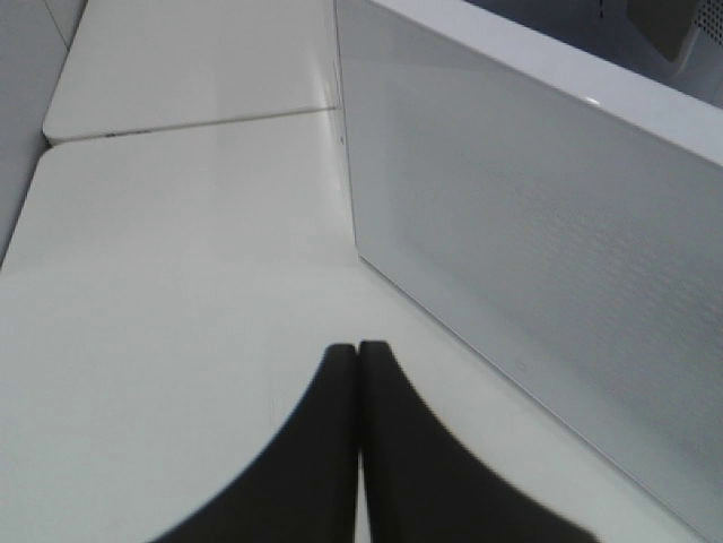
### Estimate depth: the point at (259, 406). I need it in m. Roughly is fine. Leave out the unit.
0.43

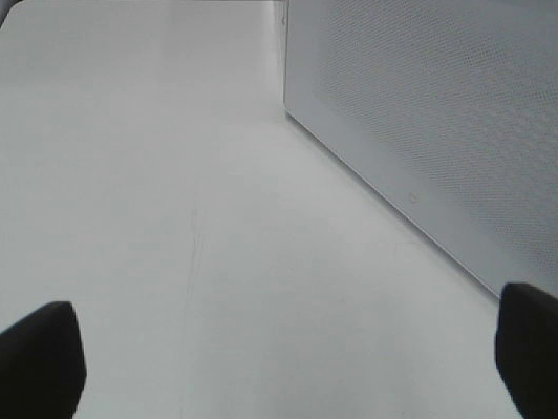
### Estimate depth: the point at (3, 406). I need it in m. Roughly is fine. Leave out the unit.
0.09

